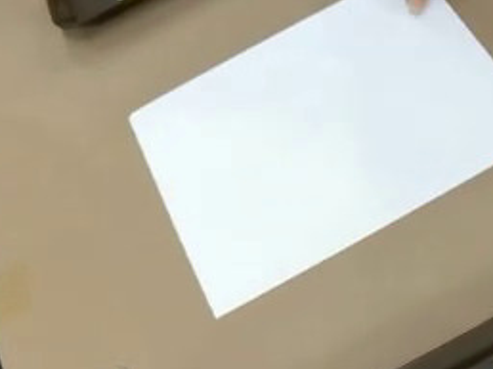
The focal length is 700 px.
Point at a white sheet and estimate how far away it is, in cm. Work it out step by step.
Pixel: (367, 109)
Opposite edges: (170, 217), (480, 47)
Size in the image = sqrt((480 - 170)^2 + (217 - 47)^2) = 354 px
Actual size: about 25.9 cm
Distance = focal length * actual size / size in the image = 700 * 25.9 / 354 = 51.2 cm
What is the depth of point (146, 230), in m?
0.50
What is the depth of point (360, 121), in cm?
49.7
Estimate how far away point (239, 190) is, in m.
0.50
